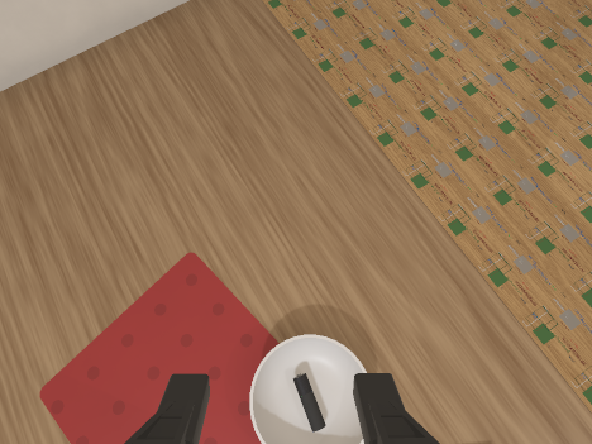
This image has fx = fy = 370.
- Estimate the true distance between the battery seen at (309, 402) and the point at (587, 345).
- 119.3cm.
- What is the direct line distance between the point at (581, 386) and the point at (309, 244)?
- 116.7cm.
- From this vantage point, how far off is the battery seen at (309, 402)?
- 37.0cm.
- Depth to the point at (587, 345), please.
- 117.0cm.
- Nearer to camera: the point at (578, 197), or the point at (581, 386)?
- The point at (581, 386).
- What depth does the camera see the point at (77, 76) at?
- 51.4cm.
